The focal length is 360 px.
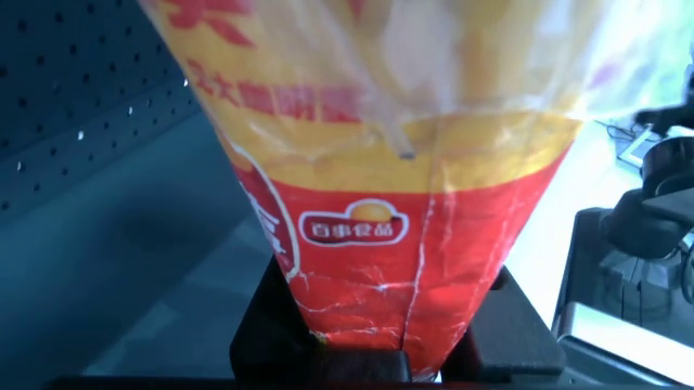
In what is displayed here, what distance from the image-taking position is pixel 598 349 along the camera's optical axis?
15.32 inches

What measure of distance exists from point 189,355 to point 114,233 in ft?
0.40

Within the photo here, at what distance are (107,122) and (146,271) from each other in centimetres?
14.1

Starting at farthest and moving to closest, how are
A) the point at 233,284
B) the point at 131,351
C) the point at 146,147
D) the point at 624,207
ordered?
the point at 624,207 → the point at 146,147 → the point at 233,284 → the point at 131,351

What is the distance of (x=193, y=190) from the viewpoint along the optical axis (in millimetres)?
332

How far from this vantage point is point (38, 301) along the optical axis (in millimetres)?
236

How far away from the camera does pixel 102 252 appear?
10.60 inches

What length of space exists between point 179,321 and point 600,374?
43.9 centimetres

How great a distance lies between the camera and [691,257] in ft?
1.44

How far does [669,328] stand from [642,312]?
27 millimetres

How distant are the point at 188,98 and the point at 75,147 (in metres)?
0.12

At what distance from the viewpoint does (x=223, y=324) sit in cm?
25.5

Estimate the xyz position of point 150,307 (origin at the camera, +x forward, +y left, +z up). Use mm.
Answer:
(251, 140, -77)

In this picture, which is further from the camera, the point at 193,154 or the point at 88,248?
the point at 193,154

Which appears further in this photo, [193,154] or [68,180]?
[193,154]

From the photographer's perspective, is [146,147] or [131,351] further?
[146,147]

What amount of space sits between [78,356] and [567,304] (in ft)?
1.60

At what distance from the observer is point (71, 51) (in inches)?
10.33

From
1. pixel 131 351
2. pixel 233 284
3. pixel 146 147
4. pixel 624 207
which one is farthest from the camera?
pixel 624 207

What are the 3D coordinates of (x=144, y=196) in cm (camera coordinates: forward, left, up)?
(31.3, 17.9, 0.3)

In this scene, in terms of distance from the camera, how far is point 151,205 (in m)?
0.31

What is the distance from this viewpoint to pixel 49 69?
25.2 cm

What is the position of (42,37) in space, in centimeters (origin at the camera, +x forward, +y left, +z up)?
(24.1, 20.9, 11.2)
